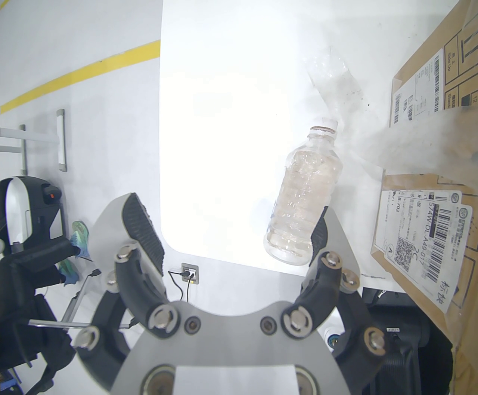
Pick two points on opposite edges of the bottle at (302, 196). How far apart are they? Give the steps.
Actual size ≈ 17.8 cm
Edges: (281, 260), (329, 119)
Size in pixels = √((329 - 281)² + (260 - 119)²) = 149 px
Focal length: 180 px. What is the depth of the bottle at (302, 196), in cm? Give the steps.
Depth = focal length × actual size / size in pixels = 180 × 17.8 / 149 = 21.5 cm
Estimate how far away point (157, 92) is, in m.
1.004
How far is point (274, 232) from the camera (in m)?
0.226
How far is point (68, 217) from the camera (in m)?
1.368
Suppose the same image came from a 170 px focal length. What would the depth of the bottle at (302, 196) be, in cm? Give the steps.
Depth = focal length × actual size / size in pixels = 170 × 17.8 / 149 = 20.3 cm
